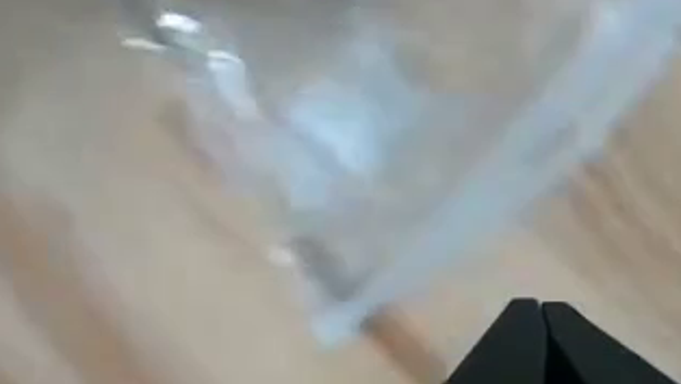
> Give the depth of pixel (508, 94) relative to the camera. Tell me briefly.
Maybe 0.119 m.
> Compute the depth of pixel (155, 187) in camera coordinates. Tell me briefly.
Depth: 0.173 m.
> I need to know which of pixel (7, 259) and pixel (458, 272) is farther from the camera. Tell me briefly.
Farther: pixel (7, 259)
> Which is nearest the camera out of pixel (46, 207) and pixel (185, 33)? Tell me briefly.
Pixel (185, 33) is closest.
